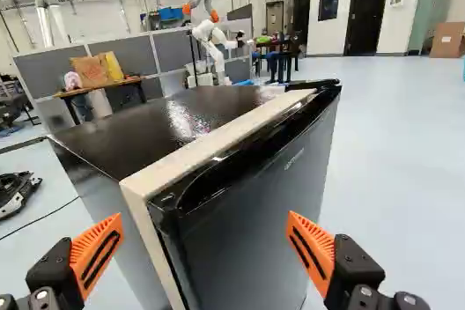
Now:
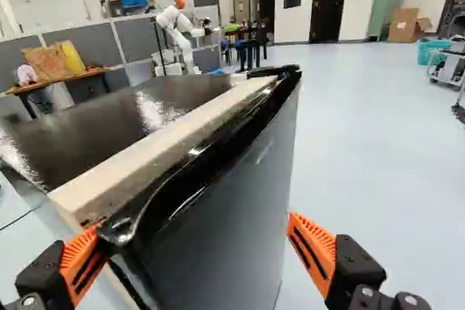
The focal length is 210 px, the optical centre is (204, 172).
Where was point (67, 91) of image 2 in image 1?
[106, 97]
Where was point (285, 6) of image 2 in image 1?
[320, 19]
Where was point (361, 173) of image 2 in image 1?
[397, 193]
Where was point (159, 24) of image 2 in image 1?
[195, 37]
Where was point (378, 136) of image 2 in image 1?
[417, 154]
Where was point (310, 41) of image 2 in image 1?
[345, 54]
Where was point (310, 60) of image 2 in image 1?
[345, 72]
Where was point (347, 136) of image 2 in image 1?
[383, 153]
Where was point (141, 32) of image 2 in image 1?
[177, 44]
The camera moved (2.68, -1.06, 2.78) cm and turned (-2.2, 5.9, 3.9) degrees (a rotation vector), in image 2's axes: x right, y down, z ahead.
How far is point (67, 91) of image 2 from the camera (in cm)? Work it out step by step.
Match in image 1: (106, 97)
Lens distortion: small
Corrected for the turn = (106, 97) rotated by (2.2, -5.9, -3.9) degrees = (71, 91)
Shift in x = 71 - 67 = 4 px, too small to triangulate
Depth by eye ≈ 265.4 cm
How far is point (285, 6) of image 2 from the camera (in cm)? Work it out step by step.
Match in image 1: (320, 19)
Lens distortion: small
Corrected for the turn = (320, 19) rotated by (2.2, -5.9, -3.9) degrees = (286, 7)
Shift in x = 286 - 285 = 1 px, too small to triangulate
Depth by eye ≈ 645.9 cm
